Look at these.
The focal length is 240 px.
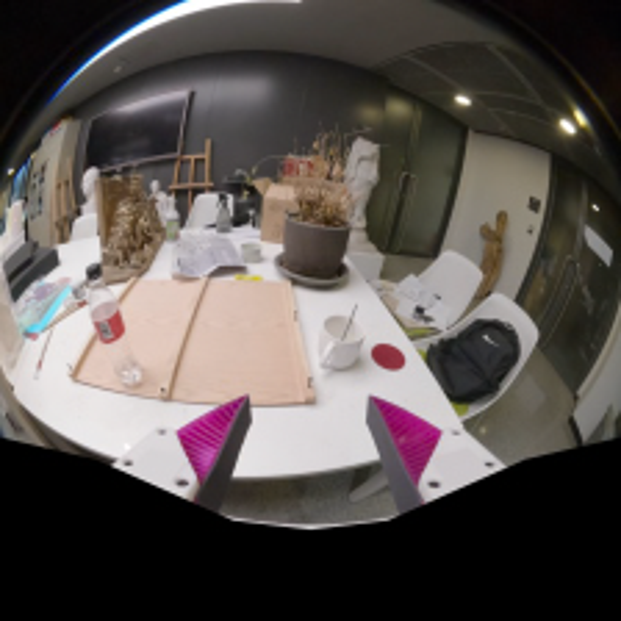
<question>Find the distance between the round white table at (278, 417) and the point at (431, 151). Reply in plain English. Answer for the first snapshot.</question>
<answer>156.2 in or so.</answer>
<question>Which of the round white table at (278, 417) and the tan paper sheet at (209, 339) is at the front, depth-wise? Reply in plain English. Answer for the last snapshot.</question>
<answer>The round white table sits closer.</answer>
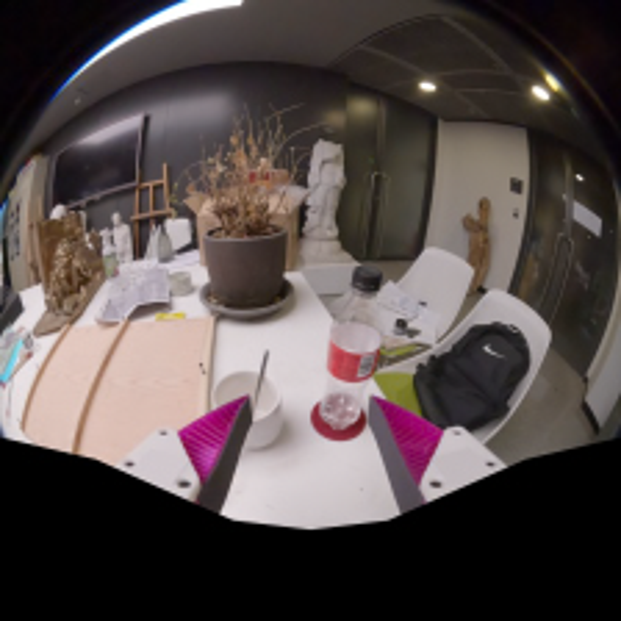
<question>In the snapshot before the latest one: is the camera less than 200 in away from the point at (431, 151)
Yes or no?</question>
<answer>yes</answer>
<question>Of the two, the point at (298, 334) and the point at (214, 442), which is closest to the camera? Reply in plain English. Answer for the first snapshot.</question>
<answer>Pretty sure it's the point at (214, 442).</answer>
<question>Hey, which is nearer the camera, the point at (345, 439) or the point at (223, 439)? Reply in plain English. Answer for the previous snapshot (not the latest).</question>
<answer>That's the point at (223, 439).</answer>
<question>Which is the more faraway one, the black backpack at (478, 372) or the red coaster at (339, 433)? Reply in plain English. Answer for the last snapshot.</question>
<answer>The black backpack.</answer>
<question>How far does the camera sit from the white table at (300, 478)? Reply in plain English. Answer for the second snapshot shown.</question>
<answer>Roughly 10.4 in from the viewpoint.</answer>
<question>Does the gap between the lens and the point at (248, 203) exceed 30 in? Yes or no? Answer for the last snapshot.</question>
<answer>no</answer>
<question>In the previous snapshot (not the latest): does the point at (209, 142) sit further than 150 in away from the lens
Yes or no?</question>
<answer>no</answer>
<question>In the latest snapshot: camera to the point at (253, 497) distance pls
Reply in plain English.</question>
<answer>About 9.0 in from the camera.</answer>
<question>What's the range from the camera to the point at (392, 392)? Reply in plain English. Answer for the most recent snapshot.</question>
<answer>Estimated at 30.1 in.</answer>
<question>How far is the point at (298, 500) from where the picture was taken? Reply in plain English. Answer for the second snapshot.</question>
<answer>Around 9.2 in.</answer>
